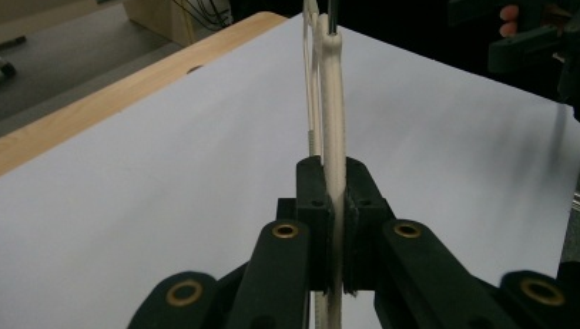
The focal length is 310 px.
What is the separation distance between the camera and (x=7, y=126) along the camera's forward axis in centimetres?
125.0

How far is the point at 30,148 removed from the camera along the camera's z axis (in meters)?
0.39

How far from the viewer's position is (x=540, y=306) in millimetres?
51

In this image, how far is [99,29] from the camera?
5.842 ft

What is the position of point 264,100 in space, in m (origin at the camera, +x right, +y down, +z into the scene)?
(-0.035, -0.088, 0.425)

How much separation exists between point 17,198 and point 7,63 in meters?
1.62

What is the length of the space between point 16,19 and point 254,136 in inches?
48.20

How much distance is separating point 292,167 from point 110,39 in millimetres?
1827

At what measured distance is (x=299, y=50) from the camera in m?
0.51

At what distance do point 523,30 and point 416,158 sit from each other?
155 millimetres

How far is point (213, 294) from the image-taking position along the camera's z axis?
0.06m

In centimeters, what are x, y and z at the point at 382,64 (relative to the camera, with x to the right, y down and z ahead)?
(14.7, -15.8, 48.6)

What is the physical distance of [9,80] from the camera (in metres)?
1.45

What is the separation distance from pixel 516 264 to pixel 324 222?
0.940 feet

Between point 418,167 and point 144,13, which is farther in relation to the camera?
point 144,13

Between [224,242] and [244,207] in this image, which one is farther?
[244,207]

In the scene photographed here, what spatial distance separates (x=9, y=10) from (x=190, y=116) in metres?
1.13

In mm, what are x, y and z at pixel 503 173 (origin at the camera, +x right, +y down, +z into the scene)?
(241, 10, 343)

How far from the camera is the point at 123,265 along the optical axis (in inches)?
10.71

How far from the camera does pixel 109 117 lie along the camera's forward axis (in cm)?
42.9

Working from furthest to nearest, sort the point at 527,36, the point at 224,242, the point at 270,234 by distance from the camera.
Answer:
the point at 224,242, the point at 527,36, the point at 270,234

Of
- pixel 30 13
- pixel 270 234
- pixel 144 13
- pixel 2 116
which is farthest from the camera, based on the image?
pixel 144 13
